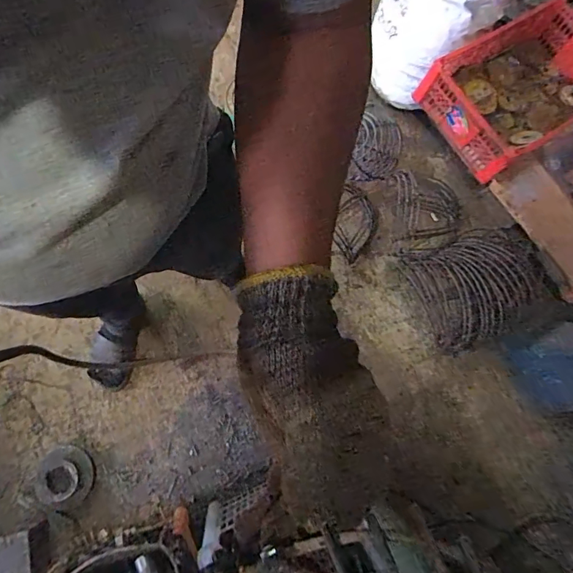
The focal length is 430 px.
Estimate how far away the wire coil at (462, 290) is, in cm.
115.5
